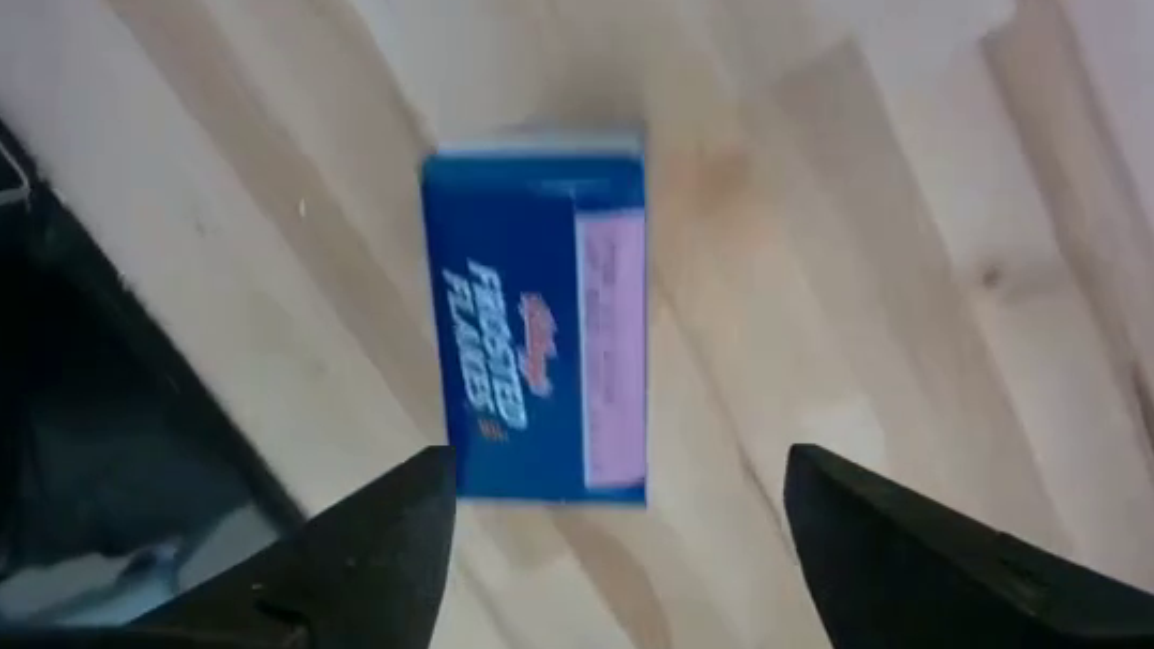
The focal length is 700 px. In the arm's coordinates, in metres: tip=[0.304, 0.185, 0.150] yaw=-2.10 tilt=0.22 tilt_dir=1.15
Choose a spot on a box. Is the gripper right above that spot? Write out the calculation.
Box: pixel (536, 195)
Spot straight below the gripper: (658, 404)
Error right in the image ~ -0.022 m
Error up in the image ~ 0.039 m
Image right, in the arm's axes = (cos(yaw), sin(yaw)) = (cos(-2.10), sin(-2.10)) = (-0.505, -0.863)
Image up, in the arm's axes = (-sin(yaw), cos(yaw)) = (0.863, -0.505)
Move = error right * image right + error up * image up = -0.022 * (-0.505, -0.863) + 0.039 * (0.863, -0.505) = (0.045, -0.001) m
Goal = tip + move = (0.304, 0.185) + (0.045, -0.001) = (0.349, 0.184) m
Length of the move = sqrt(0.045**2 + (-0.001)**2) = 0.045 m
Lined up (within 0.02 m)? 0.045 >= 0.02, so no
